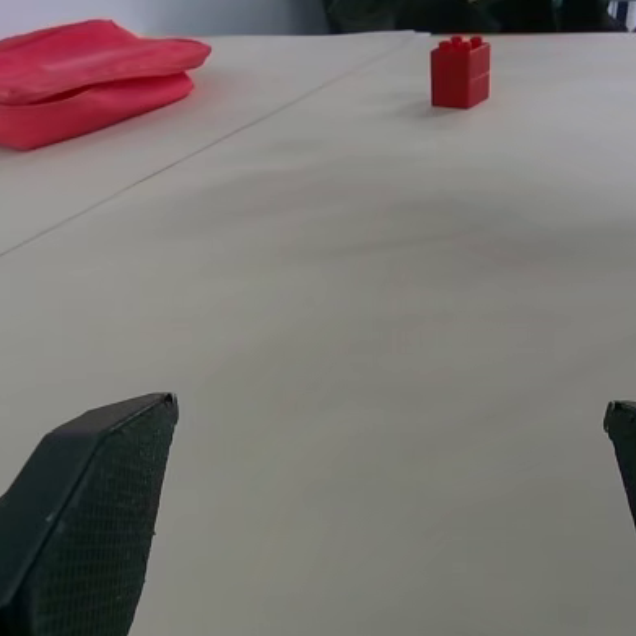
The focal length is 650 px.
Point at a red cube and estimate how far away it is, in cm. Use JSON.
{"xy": [459, 74], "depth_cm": 48.7}
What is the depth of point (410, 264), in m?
0.299
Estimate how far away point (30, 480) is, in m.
0.068
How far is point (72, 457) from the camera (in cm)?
7.1
